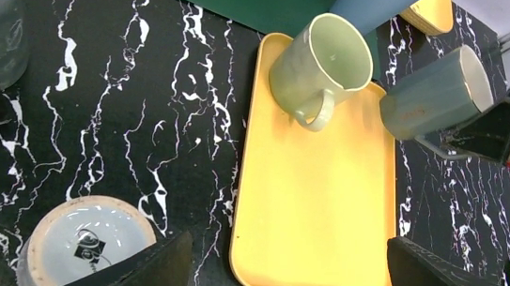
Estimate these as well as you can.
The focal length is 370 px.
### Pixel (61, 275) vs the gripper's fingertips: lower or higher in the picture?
lower

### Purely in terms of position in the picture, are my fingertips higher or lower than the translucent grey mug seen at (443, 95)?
lower

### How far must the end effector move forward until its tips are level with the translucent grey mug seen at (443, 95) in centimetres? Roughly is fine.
25

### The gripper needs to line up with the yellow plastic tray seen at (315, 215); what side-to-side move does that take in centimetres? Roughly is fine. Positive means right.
2

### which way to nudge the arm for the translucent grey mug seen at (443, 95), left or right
right

